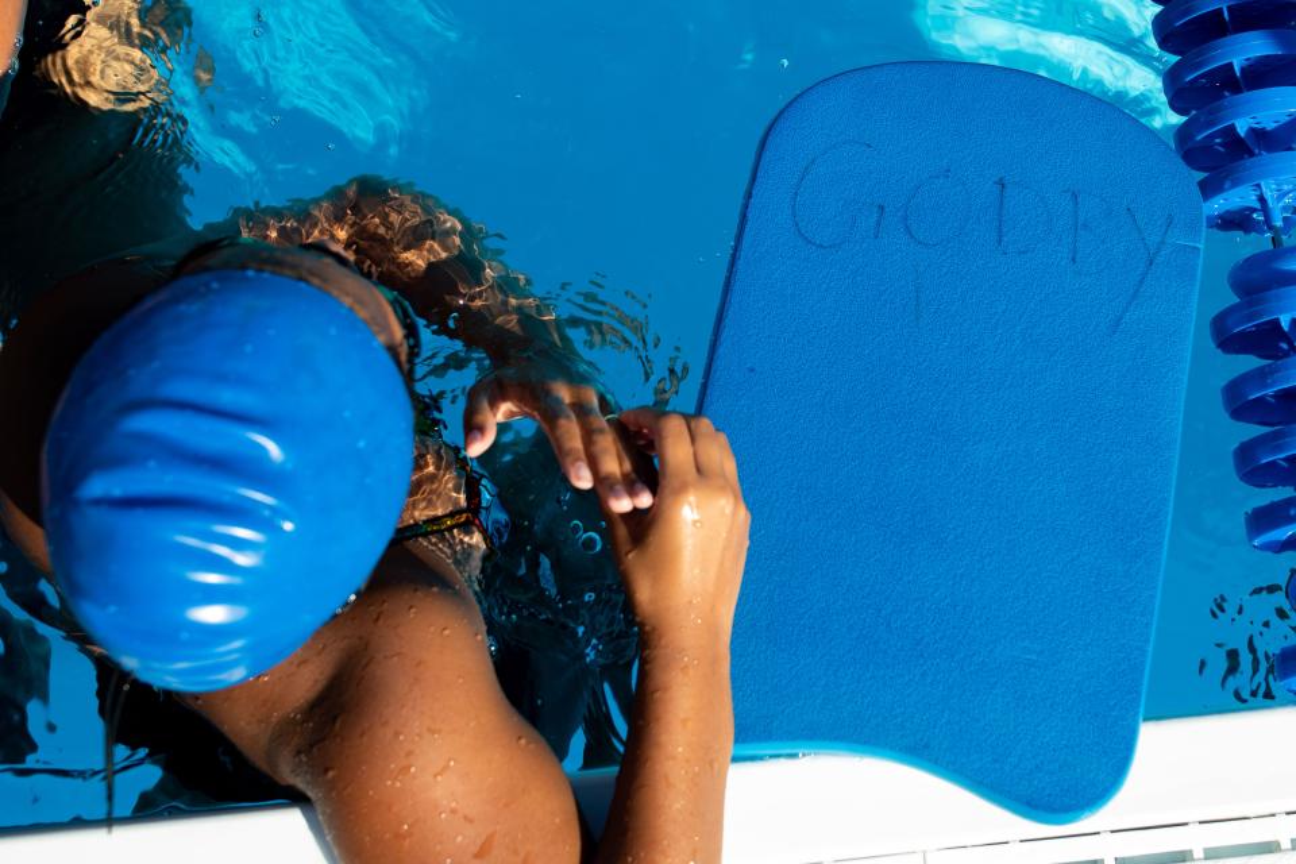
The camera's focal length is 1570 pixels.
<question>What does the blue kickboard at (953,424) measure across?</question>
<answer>310 mm</answer>
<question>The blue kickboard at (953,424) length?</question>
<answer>Around 464 mm, longest side.</answer>
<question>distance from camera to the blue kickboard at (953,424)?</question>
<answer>Close to 1020 mm.</answer>
